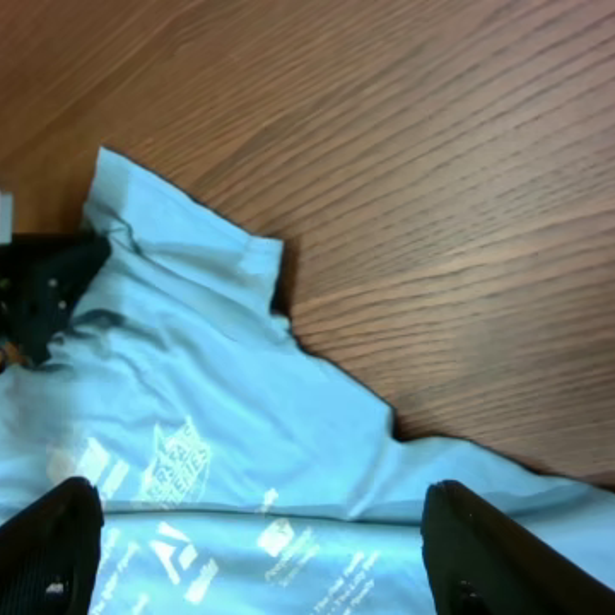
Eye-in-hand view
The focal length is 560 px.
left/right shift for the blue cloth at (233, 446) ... 0.9 in to the left.
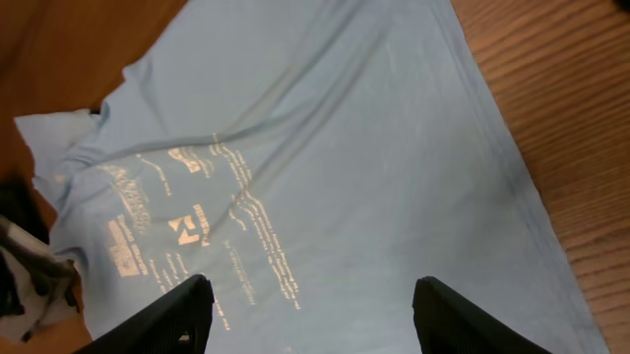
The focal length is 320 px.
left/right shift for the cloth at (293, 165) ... 0.8 in to the left.
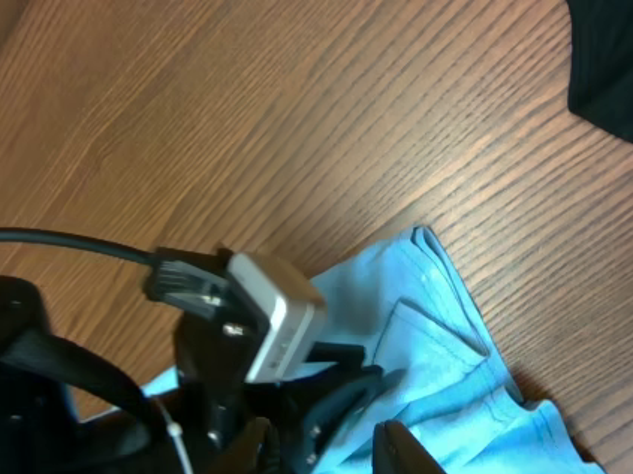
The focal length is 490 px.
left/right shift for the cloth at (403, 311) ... 2.0 in to the right.
